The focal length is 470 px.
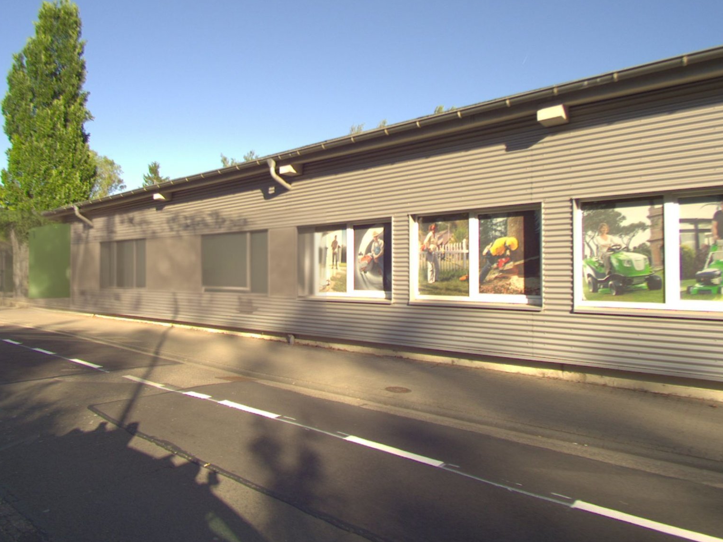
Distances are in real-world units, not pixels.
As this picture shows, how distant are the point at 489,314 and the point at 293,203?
4523 millimetres

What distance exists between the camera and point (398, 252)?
819 centimetres

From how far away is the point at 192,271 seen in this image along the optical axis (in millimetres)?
12705

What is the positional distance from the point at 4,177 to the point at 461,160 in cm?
2261

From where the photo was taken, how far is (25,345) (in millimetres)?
10526

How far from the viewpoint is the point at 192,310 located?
11.9 m

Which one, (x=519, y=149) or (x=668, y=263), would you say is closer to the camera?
(x=668, y=263)

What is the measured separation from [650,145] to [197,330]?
10181 millimetres

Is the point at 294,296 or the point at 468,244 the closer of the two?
the point at 468,244

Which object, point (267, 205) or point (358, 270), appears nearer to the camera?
point (358, 270)

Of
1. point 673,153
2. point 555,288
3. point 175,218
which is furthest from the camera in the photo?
point 175,218

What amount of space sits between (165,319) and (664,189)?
11.5 m

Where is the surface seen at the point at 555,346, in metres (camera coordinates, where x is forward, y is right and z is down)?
(6.71, 2.62, 0.99)

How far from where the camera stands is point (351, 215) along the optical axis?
880cm

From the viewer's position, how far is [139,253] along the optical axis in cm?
1436

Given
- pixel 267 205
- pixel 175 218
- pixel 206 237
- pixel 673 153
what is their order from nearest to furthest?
pixel 673 153, pixel 267 205, pixel 206 237, pixel 175 218

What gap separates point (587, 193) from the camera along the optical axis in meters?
6.46

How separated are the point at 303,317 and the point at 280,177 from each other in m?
2.93

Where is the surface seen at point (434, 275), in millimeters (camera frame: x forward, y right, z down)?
(7984, 1188, 77)

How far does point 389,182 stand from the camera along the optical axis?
8.26 m

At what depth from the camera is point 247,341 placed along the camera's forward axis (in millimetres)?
10782

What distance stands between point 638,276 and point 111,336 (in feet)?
38.7

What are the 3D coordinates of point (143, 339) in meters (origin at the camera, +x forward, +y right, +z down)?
(11.52, -5.48, 1.66)
